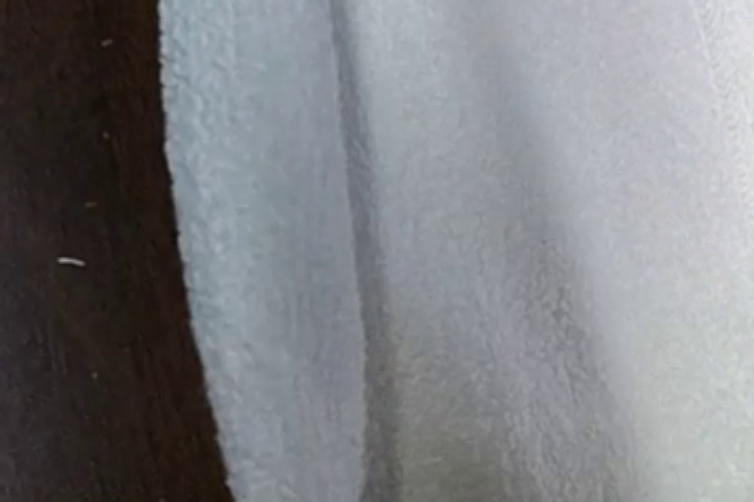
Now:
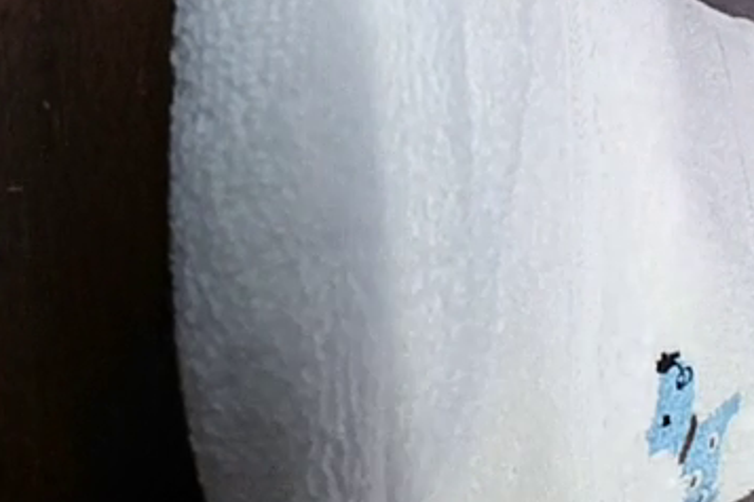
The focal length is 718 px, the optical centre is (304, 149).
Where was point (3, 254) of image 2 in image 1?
[89, 257]
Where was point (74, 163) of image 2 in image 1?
[136, 176]
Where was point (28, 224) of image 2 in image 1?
[106, 230]
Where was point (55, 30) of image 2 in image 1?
[103, 77]
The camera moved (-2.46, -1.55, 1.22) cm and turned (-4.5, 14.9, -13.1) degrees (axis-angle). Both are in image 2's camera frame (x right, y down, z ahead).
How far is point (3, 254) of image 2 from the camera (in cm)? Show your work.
Same point in image 1: (89, 257)
Lens distortion: too large to triangulate
Estimated depth ≈ 8.4 cm
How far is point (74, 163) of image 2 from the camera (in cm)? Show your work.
Same point in image 1: (136, 176)
Lens distortion: small
With the camera's turn undone = (136, 176) rotated by (4.5, -14.9, 13.1) degrees = (-73, 54)
Disparity in x = -73 - 74 = -147 px
Pixels from centre = -73 - 304 = -377 px
Depth = (focal length · move right - pixels from centre · move ahead) / disparity = (718 · (-2.46) - (-377) · 1.22) / (-147) = (-1766.28 - (-459.94)) / (-147) = -1306.34 / (-147) = 8.9 cm
